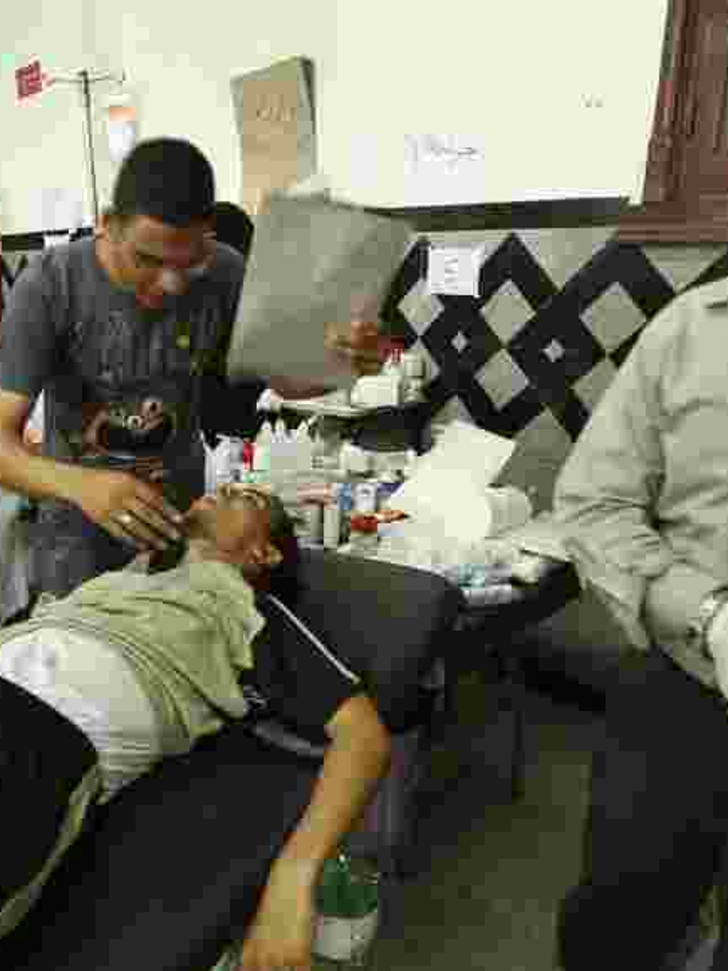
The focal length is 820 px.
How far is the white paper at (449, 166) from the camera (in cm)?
229.1
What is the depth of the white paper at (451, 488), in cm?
184.4
